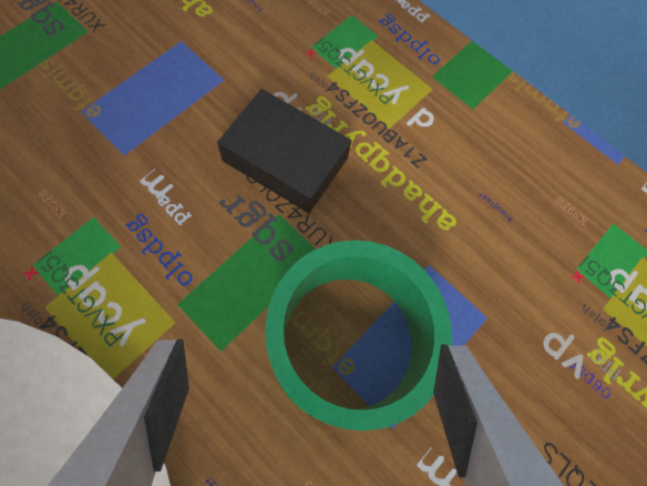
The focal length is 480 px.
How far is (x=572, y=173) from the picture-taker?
0.333m

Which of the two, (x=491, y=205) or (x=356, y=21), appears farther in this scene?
(x=356, y=21)

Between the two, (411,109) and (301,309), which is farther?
(411,109)

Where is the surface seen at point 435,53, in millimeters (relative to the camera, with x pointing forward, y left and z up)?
(359, -85, 142)

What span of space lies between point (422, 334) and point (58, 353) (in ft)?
0.647

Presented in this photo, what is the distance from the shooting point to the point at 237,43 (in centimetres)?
35.0

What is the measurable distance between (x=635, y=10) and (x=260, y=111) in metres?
1.892

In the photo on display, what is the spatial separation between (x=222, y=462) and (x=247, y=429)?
0.068 ft

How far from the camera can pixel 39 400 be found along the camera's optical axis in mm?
253

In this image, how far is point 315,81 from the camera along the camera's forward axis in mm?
344

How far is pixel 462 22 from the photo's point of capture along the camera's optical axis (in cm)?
158.6

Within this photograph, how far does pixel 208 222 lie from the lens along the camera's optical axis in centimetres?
30.4

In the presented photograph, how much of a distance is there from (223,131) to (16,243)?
0.147 metres

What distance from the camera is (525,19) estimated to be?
160.8 centimetres

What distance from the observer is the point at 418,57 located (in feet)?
1.170

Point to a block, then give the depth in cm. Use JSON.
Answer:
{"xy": [284, 150], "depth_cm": 29.6}

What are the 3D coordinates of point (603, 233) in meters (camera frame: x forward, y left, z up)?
(0.319, -0.185, 0.006)

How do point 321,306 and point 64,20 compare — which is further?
point 64,20
